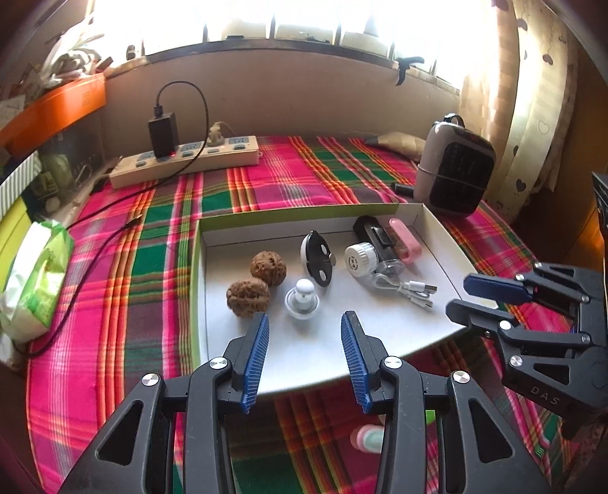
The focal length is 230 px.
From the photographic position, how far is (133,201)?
0.255 meters

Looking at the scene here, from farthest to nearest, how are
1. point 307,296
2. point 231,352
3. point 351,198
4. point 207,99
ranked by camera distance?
1. point 207,99
2. point 351,198
3. point 307,296
4. point 231,352

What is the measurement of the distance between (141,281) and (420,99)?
674 mm

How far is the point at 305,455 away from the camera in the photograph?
106 millimetres

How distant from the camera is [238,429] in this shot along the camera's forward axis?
11.3 centimetres

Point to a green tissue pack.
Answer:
(36, 277)

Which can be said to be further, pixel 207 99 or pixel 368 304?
pixel 207 99

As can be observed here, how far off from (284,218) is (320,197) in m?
0.097

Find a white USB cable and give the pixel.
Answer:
[409,289]

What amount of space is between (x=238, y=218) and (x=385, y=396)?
0.566ft

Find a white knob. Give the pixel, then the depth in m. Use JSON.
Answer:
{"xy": [301, 298], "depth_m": 0.160}

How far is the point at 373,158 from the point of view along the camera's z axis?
41.1cm

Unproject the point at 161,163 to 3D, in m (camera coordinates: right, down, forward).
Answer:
(-0.212, -0.142, 0.282)

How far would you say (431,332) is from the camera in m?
0.171

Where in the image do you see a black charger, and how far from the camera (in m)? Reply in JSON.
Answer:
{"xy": [164, 135], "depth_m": 0.269}

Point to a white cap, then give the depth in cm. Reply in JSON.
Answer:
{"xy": [357, 259], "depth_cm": 19.0}

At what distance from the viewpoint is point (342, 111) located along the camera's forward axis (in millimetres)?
450

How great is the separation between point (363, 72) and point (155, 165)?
0.459m

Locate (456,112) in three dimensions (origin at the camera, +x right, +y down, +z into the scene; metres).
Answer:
(0.445, -0.425, 0.473)

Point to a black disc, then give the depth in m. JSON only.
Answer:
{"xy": [317, 258], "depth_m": 0.181}

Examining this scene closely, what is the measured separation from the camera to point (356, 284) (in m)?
0.198

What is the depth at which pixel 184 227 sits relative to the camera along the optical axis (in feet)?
0.741
